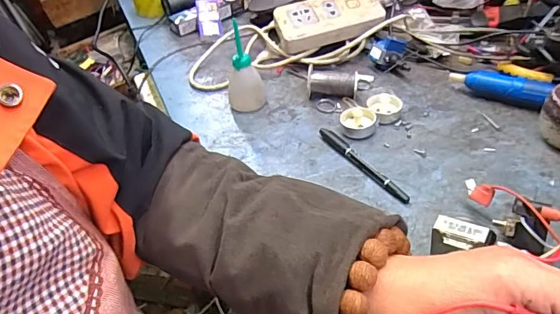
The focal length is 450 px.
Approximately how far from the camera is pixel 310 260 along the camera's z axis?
0.935ft

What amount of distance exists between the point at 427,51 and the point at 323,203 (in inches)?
15.76

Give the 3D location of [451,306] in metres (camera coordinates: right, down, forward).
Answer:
(0.093, 0.081, 0.247)

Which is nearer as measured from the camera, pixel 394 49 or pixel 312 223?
pixel 312 223

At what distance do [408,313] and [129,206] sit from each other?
20.9 centimetres

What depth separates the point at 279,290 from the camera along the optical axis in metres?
0.289

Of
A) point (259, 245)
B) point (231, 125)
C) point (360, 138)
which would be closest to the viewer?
point (259, 245)

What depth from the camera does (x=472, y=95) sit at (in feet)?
1.864

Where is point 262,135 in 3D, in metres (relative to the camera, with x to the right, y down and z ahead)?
(-0.020, -0.025, 0.542)

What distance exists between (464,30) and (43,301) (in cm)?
63.4

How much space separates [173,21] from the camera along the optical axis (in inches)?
31.69

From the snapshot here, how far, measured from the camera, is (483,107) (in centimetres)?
54.3

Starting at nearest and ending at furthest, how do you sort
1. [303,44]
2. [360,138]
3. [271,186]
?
[271,186] < [360,138] < [303,44]

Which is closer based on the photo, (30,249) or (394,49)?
(30,249)

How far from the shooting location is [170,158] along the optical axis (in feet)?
1.261

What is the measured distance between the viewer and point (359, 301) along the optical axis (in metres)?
0.268

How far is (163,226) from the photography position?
349 millimetres

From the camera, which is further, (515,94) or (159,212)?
(515,94)

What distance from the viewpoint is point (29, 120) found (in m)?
0.203

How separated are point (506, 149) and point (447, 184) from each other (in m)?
0.090

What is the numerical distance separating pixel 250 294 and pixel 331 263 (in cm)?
6.3

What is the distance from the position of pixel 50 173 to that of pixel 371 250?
20.9 cm

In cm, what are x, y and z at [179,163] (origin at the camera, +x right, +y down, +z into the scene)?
(-8.4, 0.6, 37.8)
